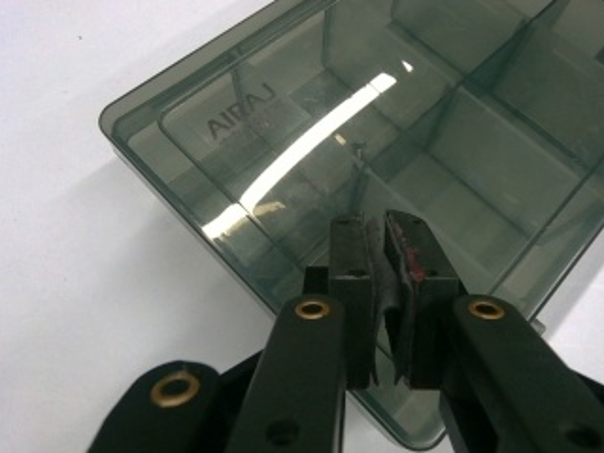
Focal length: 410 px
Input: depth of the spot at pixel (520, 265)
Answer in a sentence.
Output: The distance between the lens and the spot at pixel (520, 265) is 155 millimeters.
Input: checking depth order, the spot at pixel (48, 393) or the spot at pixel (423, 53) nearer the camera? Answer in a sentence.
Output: Comparing how far the spot at pixel (48, 393) and the spot at pixel (423, 53) are from the camera, the nearer is the spot at pixel (48, 393).
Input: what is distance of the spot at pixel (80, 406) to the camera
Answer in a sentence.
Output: The depth of the spot at pixel (80, 406) is 140 millimeters.
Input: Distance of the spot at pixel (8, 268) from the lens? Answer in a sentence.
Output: The estimated depth of the spot at pixel (8, 268) from the camera is 159 millimeters.
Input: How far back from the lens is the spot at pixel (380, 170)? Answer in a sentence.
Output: The picture puts the spot at pixel (380, 170) at a depth of 172 millimeters.
